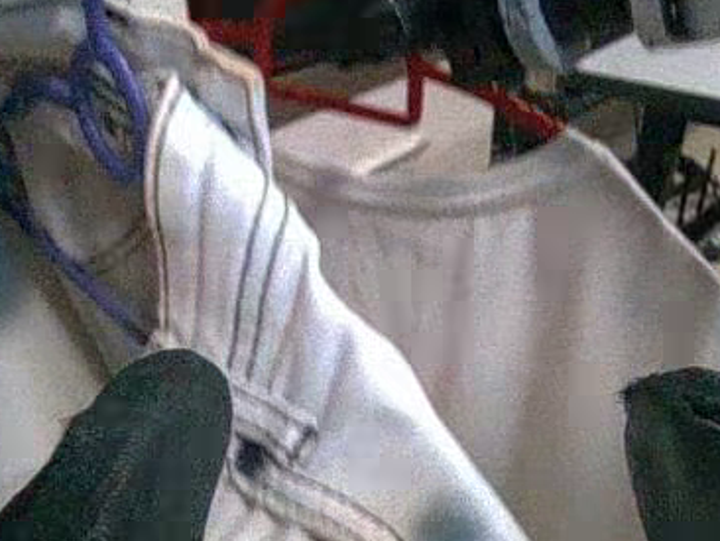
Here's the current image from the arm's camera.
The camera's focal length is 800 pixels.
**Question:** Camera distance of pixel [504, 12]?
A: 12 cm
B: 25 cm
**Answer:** B

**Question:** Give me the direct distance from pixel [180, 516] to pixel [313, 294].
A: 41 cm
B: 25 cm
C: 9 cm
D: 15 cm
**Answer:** C

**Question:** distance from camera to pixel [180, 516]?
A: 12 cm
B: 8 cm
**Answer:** B

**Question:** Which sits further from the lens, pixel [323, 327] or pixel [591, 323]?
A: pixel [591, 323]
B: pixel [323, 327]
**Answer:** A

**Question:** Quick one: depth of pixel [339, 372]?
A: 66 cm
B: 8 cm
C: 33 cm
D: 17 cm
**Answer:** D

